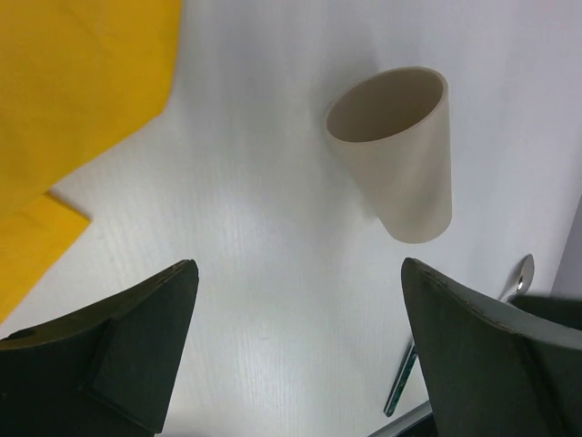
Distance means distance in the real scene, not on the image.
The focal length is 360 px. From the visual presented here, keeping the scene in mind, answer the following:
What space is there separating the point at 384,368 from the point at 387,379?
0.081 ft

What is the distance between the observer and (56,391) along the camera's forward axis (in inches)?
2.54

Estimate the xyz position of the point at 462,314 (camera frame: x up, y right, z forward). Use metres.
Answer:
(-0.025, 0.043, 0.092)

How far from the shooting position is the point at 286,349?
1.136ft

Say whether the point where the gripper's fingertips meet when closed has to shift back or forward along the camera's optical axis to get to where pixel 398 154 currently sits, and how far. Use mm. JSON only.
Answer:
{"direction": "forward", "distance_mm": 76}

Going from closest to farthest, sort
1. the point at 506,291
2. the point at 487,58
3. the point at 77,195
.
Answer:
1. the point at 77,195
2. the point at 487,58
3. the point at 506,291

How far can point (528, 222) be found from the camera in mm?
487

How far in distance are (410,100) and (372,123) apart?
35mm

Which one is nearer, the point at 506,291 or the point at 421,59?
the point at 421,59

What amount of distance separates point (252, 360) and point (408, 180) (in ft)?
0.71

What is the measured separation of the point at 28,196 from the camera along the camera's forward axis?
0.20 meters

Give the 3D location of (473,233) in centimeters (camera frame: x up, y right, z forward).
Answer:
(-1.8, 21.6, 43.0)

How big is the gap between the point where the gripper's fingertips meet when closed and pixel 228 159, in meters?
0.12

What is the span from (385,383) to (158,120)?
418 mm

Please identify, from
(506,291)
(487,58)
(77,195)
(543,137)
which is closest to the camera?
(77,195)

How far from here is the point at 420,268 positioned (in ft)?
0.42

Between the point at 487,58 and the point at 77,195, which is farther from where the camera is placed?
the point at 487,58

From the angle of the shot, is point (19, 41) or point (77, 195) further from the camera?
point (77, 195)

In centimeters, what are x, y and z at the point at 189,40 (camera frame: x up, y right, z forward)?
(10.6, -6.3, 20.9)

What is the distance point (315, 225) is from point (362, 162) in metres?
0.09

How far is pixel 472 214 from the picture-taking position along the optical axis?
0.41 metres

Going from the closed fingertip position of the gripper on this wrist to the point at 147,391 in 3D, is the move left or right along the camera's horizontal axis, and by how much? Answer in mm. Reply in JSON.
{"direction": "left", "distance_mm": 44}

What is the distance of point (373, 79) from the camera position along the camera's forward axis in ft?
0.89

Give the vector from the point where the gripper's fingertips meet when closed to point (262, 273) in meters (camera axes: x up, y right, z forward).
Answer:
(-0.026, -0.029, 0.149)

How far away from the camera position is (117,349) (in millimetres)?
85

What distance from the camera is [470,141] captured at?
1.200ft

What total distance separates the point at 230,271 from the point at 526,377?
237 millimetres
